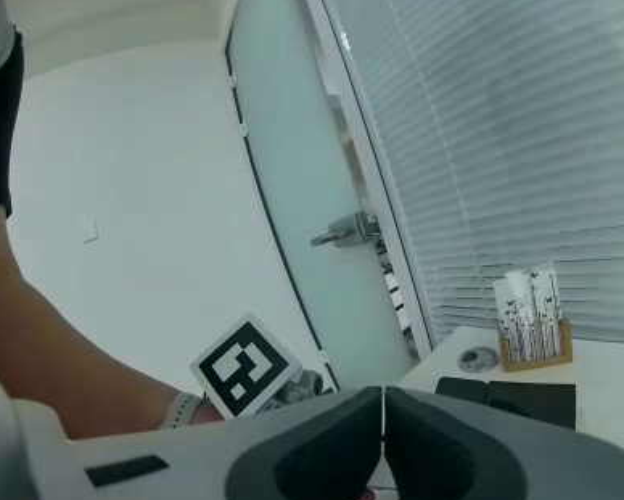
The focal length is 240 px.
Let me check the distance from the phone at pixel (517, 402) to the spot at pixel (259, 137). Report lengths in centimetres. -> 132
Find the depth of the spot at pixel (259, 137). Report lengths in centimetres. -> 118
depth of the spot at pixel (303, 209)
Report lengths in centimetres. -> 93
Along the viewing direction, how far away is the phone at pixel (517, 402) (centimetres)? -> 12
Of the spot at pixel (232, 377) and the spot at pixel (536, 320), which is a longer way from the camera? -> spot at pixel (536, 320)
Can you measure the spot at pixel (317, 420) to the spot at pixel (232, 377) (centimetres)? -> 11
